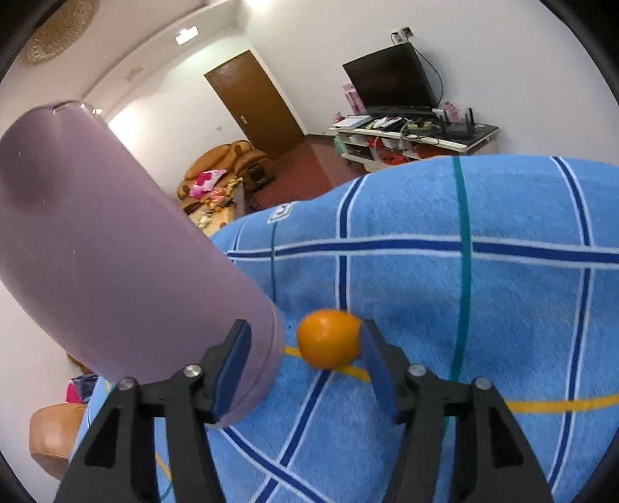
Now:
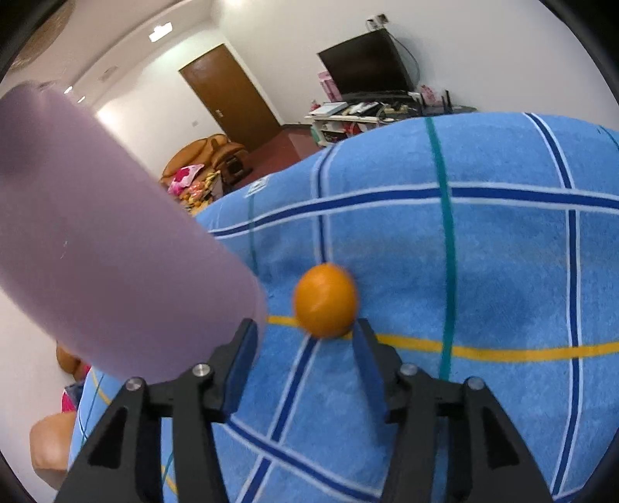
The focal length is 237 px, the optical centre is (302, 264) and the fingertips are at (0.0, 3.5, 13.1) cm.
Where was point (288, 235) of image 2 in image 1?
[308, 269]
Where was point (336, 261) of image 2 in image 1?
[353, 302]
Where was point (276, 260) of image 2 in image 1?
[295, 292]
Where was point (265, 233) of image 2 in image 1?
[286, 264]
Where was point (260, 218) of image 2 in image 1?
[282, 249]
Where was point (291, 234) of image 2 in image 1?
[311, 269]
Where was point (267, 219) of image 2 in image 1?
[289, 250]
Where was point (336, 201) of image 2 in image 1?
[358, 243]
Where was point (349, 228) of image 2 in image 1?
[369, 273]
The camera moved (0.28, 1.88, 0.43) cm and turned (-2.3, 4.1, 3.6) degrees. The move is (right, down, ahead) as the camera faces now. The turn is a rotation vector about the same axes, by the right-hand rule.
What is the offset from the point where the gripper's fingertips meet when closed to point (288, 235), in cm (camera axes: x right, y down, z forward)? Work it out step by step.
Match in image 1: (308, 269)
Lens distortion: small
Corrected for the turn = (308, 269) rotated by (2.3, -4.1, -3.6) degrees = (291, 260)
Shift in y = 260 − 235 = 25 px
Pixels from centre = 260 − 264 = -4 px
Depth = (focal length × move down − pixels from centre × move ahead) / shift = (237 × 1.88 − (-4) × 0.43) / 25 = (445.56 − (-1.72)) / 25 = 447.28 / 25 = 17.9 cm
Right of the camera = (x − centre x) × depth / focal length = (288 − 302) × 17.9 / 237 = -1.1 cm
Down from the camera = (y − centre y) × depth / focal length = (235 − 264) × 17.9 / 237 = -2.2 cm
Offset = (right, down, depth) − fingertips = (-1.1, -2.2, 17.9) − (0.0, 3.5, 13.1) = (-1.1, -5.7, 4.8) cm
Would closing now pinch that exact spot? no
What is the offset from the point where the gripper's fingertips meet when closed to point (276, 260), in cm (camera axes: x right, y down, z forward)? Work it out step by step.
Match in image 1: (295, 292)
Lens distortion: small
Corrected for the turn = (295, 292) rotated by (2.3, -4.1, -3.6) degrees = (280, 283)
Shift in y = 283 − 260 = 23 px
Pixels from centre = 283 − 264 = 19 px
Depth = (focal length × move down − pixels from centre × move ahead) / shift = (237 × 1.88 − 19 × 0.43) / 23 = (445.56 − 8.17) / 23 = 437.39 / 23 = 19.0 cm
Right of the camera = (x − centre x) × depth / focal length = (276 − 302) × 19.0 / 237 = -2.1 cm
Down from the camera = (y − centre y) × depth / focal length = (260 − 264) × 19.0 / 237 = -0.3 cm
Offset = (right, down, depth) − fingertips = (-2.1, -0.3, 19.0) − (0.0, 3.5, 13.1) = (-2.1, -3.8, 5.9) cm
Would closing now pinch that exact spot? no
